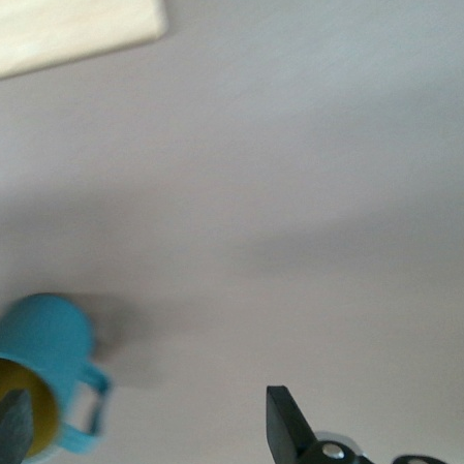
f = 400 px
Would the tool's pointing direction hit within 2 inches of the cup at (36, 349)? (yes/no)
No
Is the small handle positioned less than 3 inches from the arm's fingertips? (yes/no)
No
